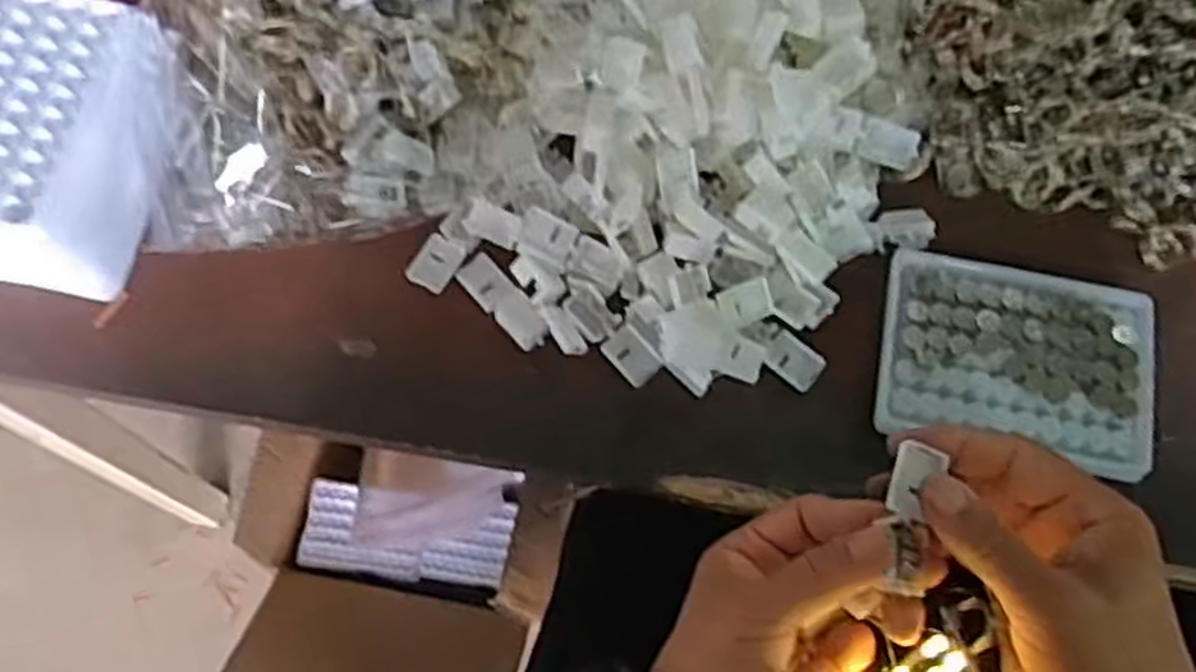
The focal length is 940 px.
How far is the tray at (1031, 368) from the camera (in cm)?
45.4
